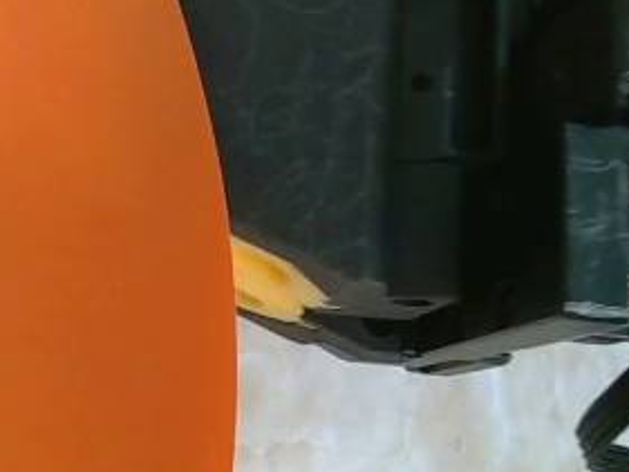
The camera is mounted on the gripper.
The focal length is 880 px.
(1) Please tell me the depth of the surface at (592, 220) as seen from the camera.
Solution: 4.1 inches
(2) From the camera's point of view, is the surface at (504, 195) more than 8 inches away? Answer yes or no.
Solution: No
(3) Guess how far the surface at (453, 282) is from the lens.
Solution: 4.6 inches
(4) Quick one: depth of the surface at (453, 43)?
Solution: 4.8 inches
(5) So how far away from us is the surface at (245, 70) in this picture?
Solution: 4.6 inches
